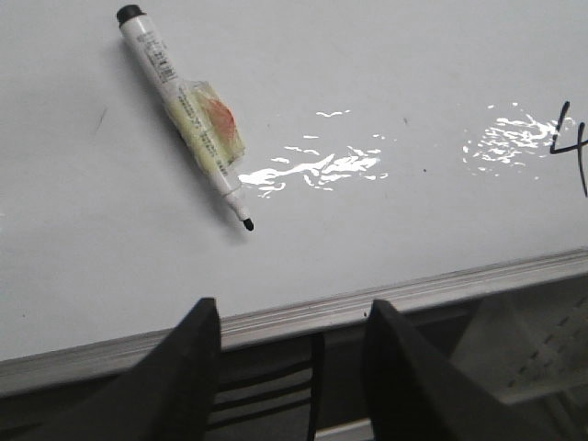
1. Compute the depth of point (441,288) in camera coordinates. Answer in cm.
29.2 cm
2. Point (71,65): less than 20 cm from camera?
no
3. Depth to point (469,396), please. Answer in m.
0.074 m
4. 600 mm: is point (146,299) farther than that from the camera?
no
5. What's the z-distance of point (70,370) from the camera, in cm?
25.8 cm
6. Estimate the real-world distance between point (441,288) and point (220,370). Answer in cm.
14.8 cm
